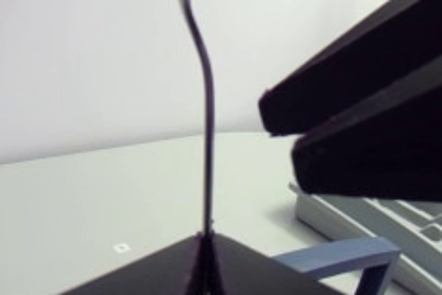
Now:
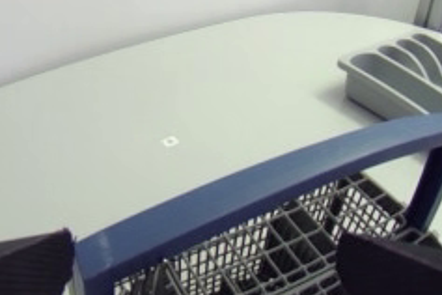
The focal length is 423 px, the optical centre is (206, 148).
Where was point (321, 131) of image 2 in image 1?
[266, 249]
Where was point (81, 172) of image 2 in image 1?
[33, 266]
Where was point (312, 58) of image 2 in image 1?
[266, 178]
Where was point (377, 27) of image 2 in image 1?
hidden
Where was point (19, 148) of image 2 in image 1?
out of view
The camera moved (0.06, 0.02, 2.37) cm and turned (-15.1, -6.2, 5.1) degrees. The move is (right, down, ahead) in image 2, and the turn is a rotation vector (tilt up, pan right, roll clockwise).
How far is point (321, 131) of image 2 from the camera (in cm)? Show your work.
Match in image 1: (266, 249)
Lens distortion: small
Corrected for the turn = (266, 249) rotated by (15.1, 6.2, -5.1) degrees = (315, 129)
Parallax in x = 315 - 321 = -6 px, too small to triangulate
Depth ≈ 54.4 cm
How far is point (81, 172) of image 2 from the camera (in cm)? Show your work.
Match in image 1: (33, 266)
Lens distortion: too large to triangulate
Depth ≈ 46.1 cm
